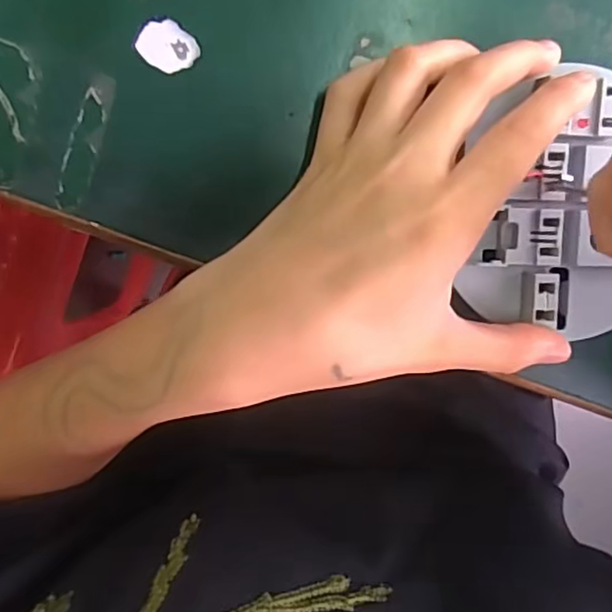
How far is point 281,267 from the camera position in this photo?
196 mm

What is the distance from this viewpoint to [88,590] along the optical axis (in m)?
0.216

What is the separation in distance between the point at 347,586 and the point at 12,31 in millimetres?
234

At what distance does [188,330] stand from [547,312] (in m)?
0.131

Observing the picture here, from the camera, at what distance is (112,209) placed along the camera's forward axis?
0.226 meters

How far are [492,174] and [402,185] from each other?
0.089ft

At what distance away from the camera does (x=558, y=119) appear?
195 mm

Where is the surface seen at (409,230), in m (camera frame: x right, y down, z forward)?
(0.031, -0.023, 0.182)

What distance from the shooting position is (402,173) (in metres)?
0.187

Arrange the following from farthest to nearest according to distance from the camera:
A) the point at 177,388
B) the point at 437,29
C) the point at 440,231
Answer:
1. the point at 437,29
2. the point at 177,388
3. the point at 440,231

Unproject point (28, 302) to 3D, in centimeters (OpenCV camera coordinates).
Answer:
(-23.9, -0.5, 52.9)

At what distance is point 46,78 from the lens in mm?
215

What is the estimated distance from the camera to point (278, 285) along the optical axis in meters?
0.194

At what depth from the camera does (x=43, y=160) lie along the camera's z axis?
0.221 meters

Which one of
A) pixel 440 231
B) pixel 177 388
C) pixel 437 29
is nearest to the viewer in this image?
pixel 440 231

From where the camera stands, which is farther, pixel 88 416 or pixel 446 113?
pixel 88 416

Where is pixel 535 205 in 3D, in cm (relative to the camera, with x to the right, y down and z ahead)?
(8.4, -3.7, 22.3)

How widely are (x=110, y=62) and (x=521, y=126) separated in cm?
14.6

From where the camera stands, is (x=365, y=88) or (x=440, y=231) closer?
(x=440, y=231)

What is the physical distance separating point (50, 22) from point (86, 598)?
0.198 m

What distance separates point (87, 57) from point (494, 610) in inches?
9.98

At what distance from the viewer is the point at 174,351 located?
0.680 ft

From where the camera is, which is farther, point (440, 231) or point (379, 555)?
point (379, 555)
